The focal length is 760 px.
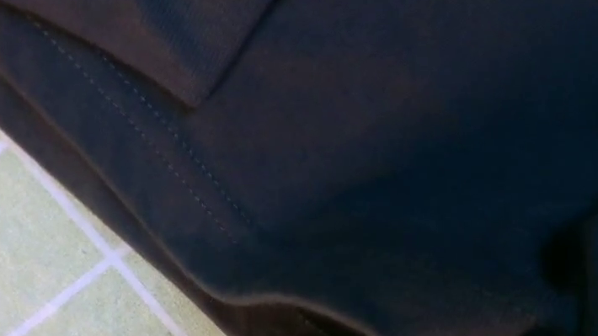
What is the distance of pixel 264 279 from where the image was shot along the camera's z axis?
0.180m

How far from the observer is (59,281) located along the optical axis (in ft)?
0.656

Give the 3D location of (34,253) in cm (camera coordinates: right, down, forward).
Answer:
(-7.0, 2.2, 19.8)

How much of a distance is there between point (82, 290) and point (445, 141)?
0.339 ft

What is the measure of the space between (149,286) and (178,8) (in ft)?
0.241

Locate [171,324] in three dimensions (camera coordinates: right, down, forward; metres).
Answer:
(-0.035, 0.043, 0.205)

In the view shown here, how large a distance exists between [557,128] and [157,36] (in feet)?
0.339

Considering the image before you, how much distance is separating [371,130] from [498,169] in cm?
3.3

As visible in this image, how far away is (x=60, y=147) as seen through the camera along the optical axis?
0.194 m

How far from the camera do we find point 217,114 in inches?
7.72

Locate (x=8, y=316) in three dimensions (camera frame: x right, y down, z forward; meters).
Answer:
(-0.077, 0.039, 0.199)

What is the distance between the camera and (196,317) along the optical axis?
0.206m

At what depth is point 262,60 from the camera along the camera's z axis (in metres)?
0.196

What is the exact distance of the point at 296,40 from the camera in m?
0.196

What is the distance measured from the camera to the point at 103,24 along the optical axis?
18.7 centimetres

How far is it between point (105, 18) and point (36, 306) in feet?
0.254

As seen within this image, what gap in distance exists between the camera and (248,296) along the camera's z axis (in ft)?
0.589
